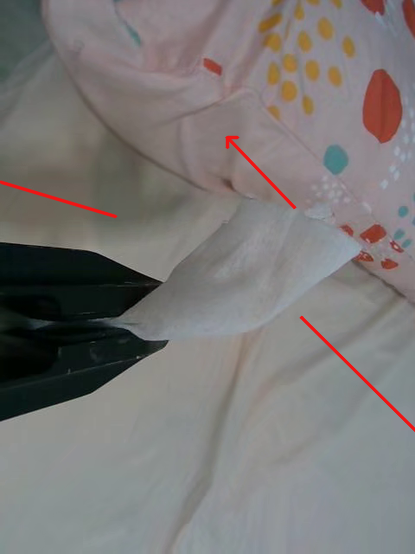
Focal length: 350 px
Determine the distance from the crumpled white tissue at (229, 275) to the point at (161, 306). 16 mm.
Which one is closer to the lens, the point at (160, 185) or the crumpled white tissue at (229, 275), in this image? The crumpled white tissue at (229, 275).
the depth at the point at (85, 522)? 332 mm.
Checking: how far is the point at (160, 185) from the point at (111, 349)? 322 mm.
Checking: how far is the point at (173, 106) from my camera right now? 256 mm.
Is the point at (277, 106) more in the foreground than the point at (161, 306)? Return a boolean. False
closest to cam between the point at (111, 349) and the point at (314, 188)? The point at (111, 349).
